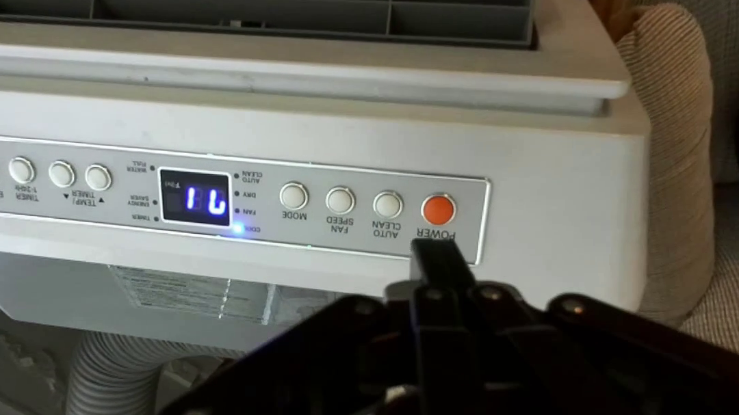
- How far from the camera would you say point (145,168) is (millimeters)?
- ~273 millimetres.
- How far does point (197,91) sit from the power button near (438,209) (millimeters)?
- ~145 millimetres.
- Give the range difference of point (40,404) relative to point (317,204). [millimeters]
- ~895 millimetres.
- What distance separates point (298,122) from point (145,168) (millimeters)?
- ~92 millimetres.
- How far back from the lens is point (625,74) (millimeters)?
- ~252 millimetres.
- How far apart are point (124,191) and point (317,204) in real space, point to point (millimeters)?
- ~112 millimetres.
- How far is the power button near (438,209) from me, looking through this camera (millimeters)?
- ~265 millimetres.
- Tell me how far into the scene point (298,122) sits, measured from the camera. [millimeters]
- ~258 millimetres.
